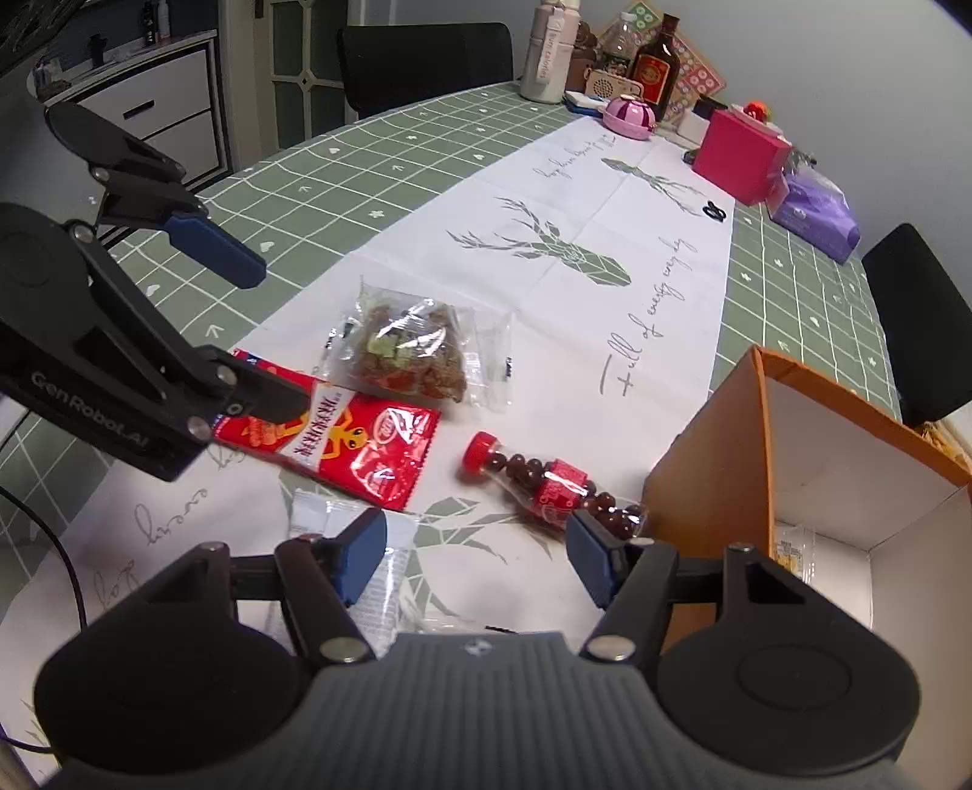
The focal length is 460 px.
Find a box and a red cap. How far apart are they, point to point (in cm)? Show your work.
Box: pixel (740, 155), depth ≈ 52.0 cm
Red cap: pixel (477, 454), depth ≈ 22.5 cm
Offset in the image plane ≈ 56.2 cm
Depth offset = 52.0 − 22.5 = 29.5 cm
Total distance = √(offset in the image plane² + depth offset²) = √(56.2² + 29.5²) = 63.5 cm
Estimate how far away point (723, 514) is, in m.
0.145
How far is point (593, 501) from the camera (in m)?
0.216
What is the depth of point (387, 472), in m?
0.225
